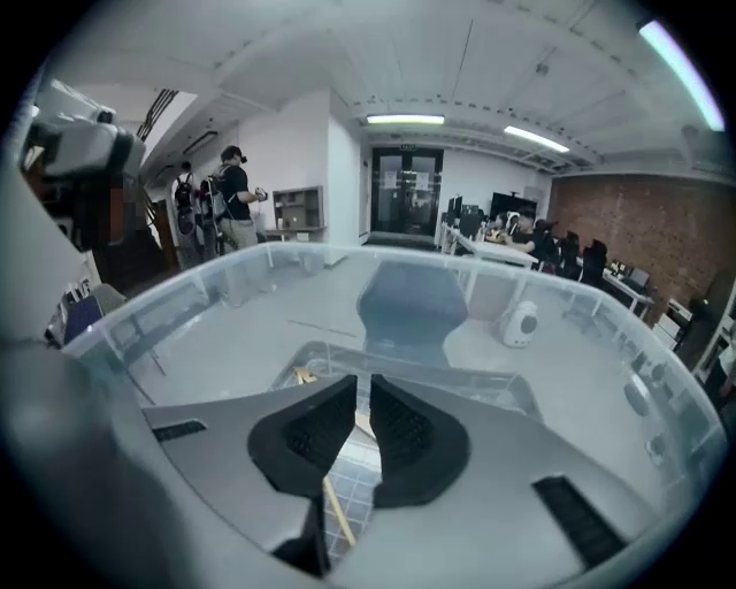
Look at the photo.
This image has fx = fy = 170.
Q: Am I right that the container at pixel (231, 275) is closer to the camera than the surface at (368, 207), or not? True or false?
A: true
Q: please estimate depth for the surface at (346, 209)
A: roughly 10.0 ft
Q: Distance, the container at pixel (231, 275) to the surface at (267, 144)?
A: roughly 11.1 ft
